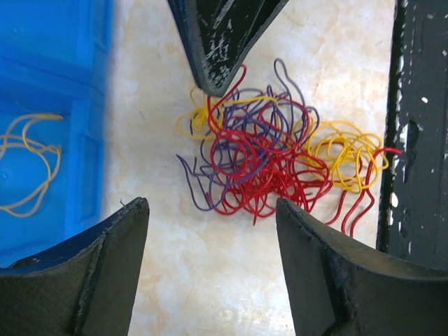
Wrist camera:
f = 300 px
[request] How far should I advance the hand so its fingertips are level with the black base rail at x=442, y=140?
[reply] 110mm
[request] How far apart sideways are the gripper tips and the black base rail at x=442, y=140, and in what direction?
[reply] 206mm right
